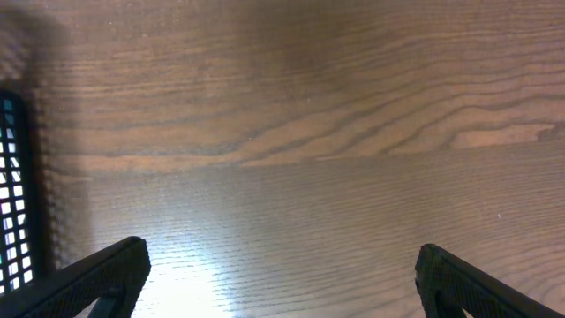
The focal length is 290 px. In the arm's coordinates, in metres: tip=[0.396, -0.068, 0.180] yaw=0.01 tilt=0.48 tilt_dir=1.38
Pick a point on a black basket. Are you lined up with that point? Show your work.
Black basket: at (22, 250)
Spot straight below the gripper: (260, 200)
Error right in the picture ≈ -0.204 m
Error up in the picture ≈ -0.040 m
Picture right, in the arm's axes = (cos(yaw), sin(yaw)) = (cos(0.01), sin(0.01)) = (1.000, 0.010)
Picture up, in the arm's axes = (-sin(yaw), cos(yaw)) = (-0.010, 1.000)
Move = error right × picture right + error up × picture up = -0.204 × (1.000, 0.010) + (-0.040) × (-0.010, 1.000) = (-0.204, -0.042) m
New position = tip + move = (0.396, -0.068) + (-0.204, -0.042) = (0.192, -0.110) m
Length of the move = √((-0.204)² + (-0.042)²) = 0.208 m
Lined up (within 0.02 m)? 0.208 ≥ 0.02, so no
